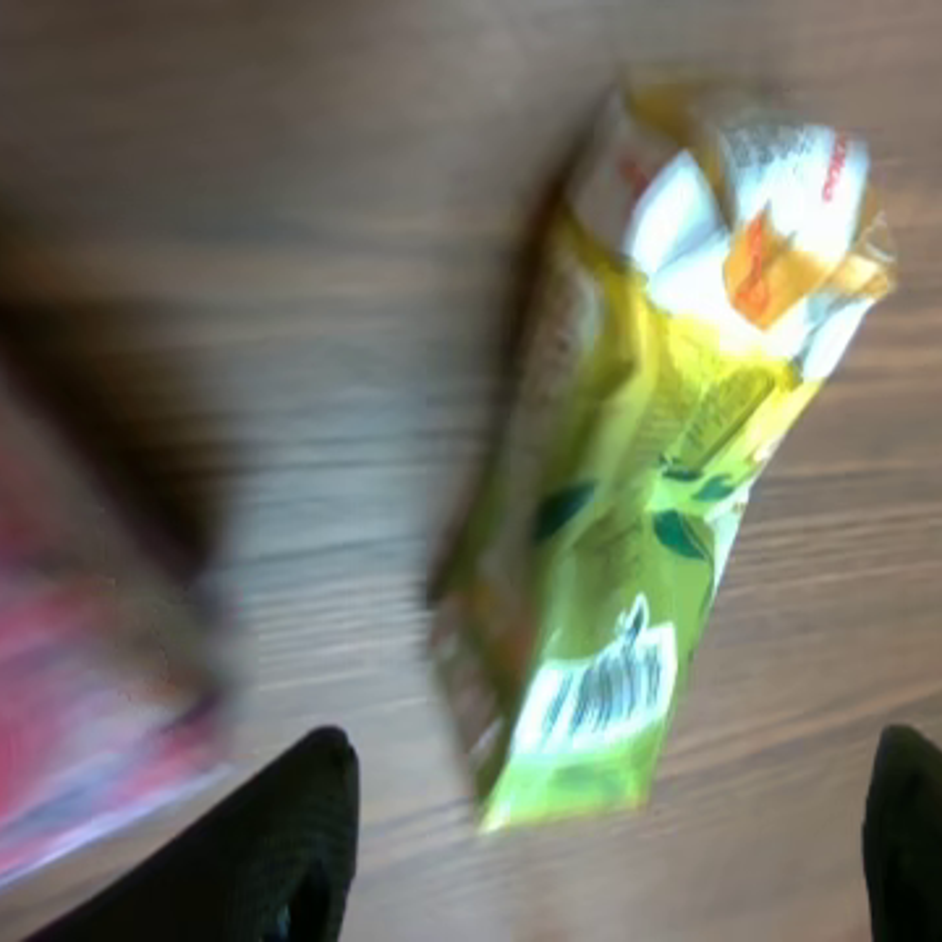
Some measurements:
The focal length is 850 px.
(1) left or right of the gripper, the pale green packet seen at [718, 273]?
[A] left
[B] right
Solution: B
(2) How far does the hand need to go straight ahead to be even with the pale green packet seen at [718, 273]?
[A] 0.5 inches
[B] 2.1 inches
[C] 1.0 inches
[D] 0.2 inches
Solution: B
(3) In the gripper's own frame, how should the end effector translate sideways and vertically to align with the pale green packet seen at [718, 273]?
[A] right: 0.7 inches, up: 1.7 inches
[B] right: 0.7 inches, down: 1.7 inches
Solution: A
